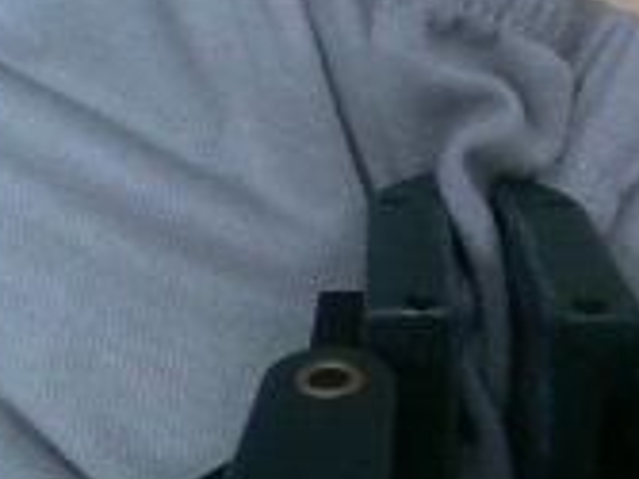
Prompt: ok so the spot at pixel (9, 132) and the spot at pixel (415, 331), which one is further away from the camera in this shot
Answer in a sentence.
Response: For the spot at pixel (9, 132) versus the spot at pixel (415, 331), the deeper object is the spot at pixel (9, 132).

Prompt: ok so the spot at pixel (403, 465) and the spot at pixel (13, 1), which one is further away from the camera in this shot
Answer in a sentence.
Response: For the spot at pixel (403, 465) versus the spot at pixel (13, 1), the deeper object is the spot at pixel (13, 1).

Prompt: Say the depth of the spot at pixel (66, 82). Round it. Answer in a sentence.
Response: In camera coordinates, the spot at pixel (66, 82) has a depth of 11 centimeters.

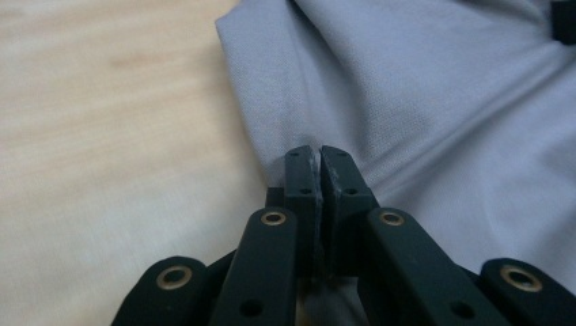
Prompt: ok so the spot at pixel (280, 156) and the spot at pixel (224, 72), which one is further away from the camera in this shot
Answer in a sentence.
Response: For the spot at pixel (280, 156) versus the spot at pixel (224, 72), the deeper object is the spot at pixel (224, 72).

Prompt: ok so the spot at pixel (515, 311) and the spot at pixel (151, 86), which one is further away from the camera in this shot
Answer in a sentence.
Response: For the spot at pixel (515, 311) versus the spot at pixel (151, 86), the deeper object is the spot at pixel (151, 86).

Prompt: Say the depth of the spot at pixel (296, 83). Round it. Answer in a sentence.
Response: In camera coordinates, the spot at pixel (296, 83) has a depth of 13 centimeters.

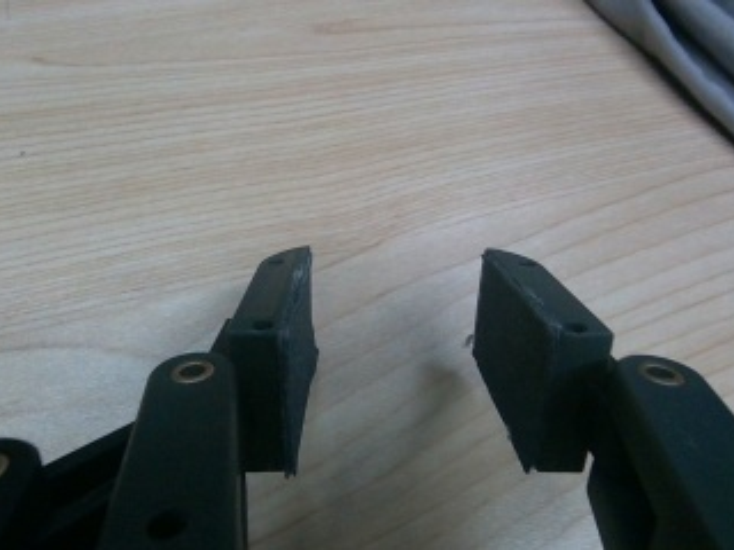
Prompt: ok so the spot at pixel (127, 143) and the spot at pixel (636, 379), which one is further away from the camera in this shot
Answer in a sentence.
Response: For the spot at pixel (127, 143) versus the spot at pixel (636, 379), the deeper object is the spot at pixel (127, 143).

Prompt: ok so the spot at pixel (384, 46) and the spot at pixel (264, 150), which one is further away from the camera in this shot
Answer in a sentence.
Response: For the spot at pixel (384, 46) versus the spot at pixel (264, 150), the deeper object is the spot at pixel (384, 46).

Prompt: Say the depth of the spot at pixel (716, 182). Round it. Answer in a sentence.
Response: In camera coordinates, the spot at pixel (716, 182) has a depth of 16 centimeters.

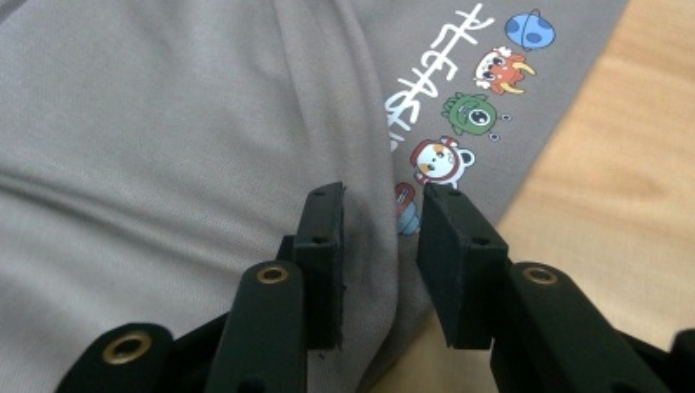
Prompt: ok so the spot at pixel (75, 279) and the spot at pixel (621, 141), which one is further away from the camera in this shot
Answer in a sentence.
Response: For the spot at pixel (75, 279) versus the spot at pixel (621, 141), the deeper object is the spot at pixel (621, 141).

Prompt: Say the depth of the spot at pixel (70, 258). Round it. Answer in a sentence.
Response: In camera coordinates, the spot at pixel (70, 258) has a depth of 10 centimeters.

